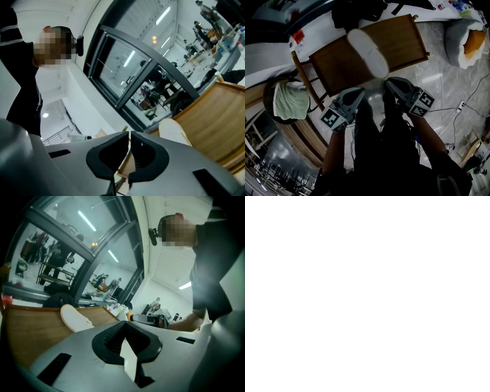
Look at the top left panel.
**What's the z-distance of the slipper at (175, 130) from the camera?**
19.9 cm

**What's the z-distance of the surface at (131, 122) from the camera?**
102.7 cm

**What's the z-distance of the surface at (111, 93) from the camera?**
118.7 cm

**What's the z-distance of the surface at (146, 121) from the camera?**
120.4 cm

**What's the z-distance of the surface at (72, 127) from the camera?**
455.2 cm

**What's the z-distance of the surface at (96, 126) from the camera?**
114.5 cm

